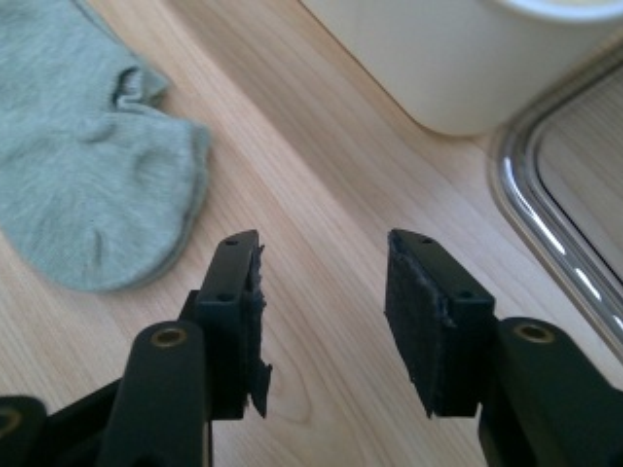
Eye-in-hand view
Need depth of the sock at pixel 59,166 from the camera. Depth: 16.5 cm.
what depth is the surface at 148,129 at It's 16.2 cm away.
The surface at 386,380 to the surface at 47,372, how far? Estimated: 12.4 cm.
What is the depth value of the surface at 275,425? I'd say 14.8 cm.
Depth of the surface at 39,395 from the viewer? I'd estimate 14.9 cm.
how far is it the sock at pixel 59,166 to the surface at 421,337 Somewhere around 15.6 cm.
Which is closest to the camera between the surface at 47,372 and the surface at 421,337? Going with the surface at 421,337.
